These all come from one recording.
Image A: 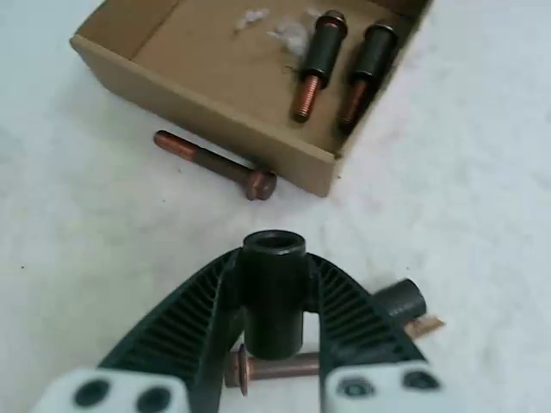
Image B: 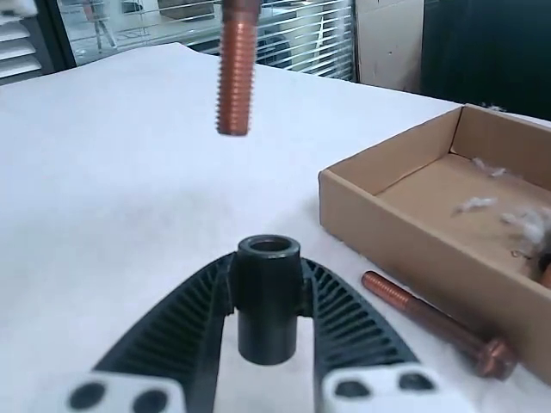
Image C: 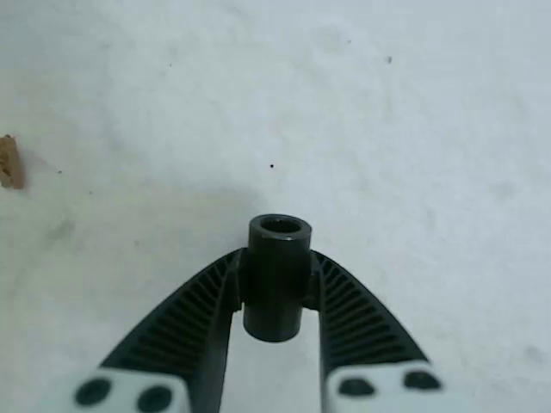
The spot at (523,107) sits 13 centimetres from the camera.
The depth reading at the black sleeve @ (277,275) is 12 centimetres.
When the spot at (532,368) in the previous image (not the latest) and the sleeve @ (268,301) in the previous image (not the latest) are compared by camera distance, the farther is the spot at (532,368) in the previous image (not the latest).
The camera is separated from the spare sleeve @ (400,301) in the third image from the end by 18 centimetres.
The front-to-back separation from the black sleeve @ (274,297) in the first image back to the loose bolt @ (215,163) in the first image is 9 centimetres.
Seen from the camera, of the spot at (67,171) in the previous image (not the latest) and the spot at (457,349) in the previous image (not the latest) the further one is the spot at (67,171) in the previous image (not the latest).
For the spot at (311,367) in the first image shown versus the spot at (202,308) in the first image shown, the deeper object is the spot at (311,367) in the first image shown.
